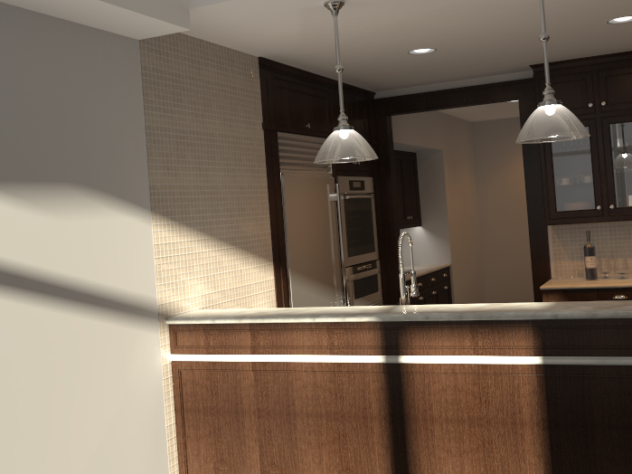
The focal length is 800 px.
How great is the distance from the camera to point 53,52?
3389 mm

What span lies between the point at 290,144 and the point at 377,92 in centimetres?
179

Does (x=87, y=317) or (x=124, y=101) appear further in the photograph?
(x=124, y=101)

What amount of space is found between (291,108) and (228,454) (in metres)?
2.50

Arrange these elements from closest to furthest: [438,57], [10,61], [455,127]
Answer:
[10,61] → [438,57] → [455,127]

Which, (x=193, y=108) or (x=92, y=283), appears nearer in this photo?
(x=92, y=283)

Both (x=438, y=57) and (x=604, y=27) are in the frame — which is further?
(x=438, y=57)

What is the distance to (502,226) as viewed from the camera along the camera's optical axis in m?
10.1

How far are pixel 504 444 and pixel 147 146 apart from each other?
2.17 m

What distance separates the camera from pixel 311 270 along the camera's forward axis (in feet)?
18.5

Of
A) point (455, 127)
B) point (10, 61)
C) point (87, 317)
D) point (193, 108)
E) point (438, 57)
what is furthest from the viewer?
point (455, 127)

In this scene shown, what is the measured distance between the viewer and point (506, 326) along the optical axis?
3346 mm

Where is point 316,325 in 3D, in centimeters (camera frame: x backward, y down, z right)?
(-371, 41, 0)

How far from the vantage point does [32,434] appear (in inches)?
126

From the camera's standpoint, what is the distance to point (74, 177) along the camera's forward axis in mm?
3474

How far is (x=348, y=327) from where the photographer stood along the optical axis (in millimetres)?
3644

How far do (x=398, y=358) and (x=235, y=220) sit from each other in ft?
5.15

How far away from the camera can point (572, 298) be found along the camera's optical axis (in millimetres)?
5839

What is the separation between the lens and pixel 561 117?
338 cm

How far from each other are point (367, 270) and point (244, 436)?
9.31 ft

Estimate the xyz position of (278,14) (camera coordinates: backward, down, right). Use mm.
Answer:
(-4046, -1139, -190)

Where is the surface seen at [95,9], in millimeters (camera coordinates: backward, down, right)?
(-3335, -961, -933)

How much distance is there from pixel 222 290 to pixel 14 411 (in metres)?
1.60
